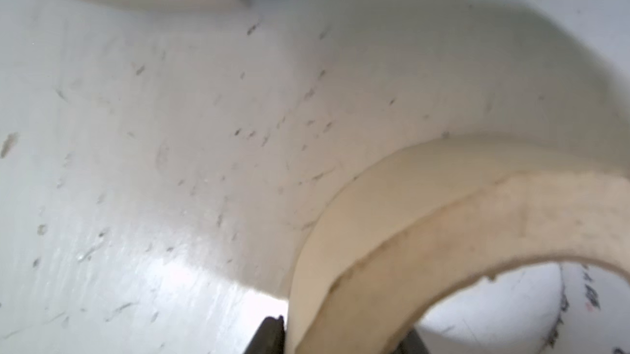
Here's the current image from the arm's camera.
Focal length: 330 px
If the image were rotated a full 360 degrees, which side would the art tape roll at (461, 210) be on, right or left?
a. right
b. left
a. right
To group a napkin with the art tape roll at (461, 210), which side of the photo, right or left, should it be placed on?
a. left
b. right
b. right
